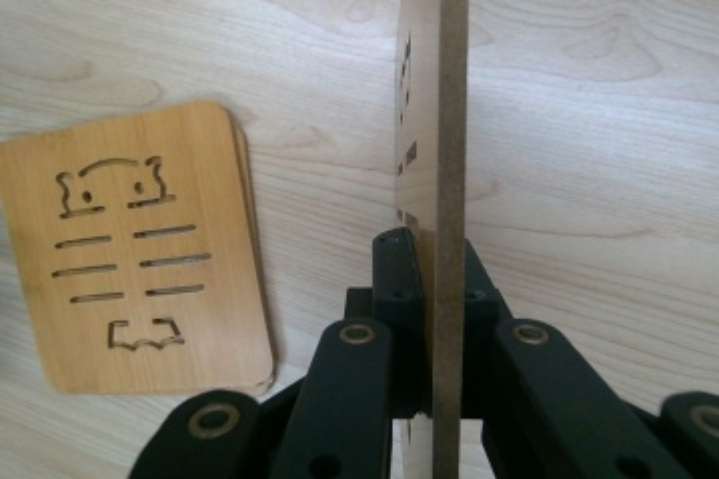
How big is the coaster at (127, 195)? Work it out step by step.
True span ~ 13.9 cm
Edge pixels: (112, 121), (166, 390)
Apparent span = sqrt((166 - 112)**2 + (390 - 121)**2) = 274 px
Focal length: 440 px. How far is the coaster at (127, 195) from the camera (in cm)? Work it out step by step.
Depth = focal length * true span / apparent span = 440 * 13.9 / 274 = 22.3 cm
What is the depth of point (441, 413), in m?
0.07
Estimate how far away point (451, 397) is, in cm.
6.8
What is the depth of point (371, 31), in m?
0.19
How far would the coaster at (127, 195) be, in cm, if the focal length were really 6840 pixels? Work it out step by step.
Depth = focal length * true span / apparent span = 6840 * 13.9 / 274 = 347.0 cm
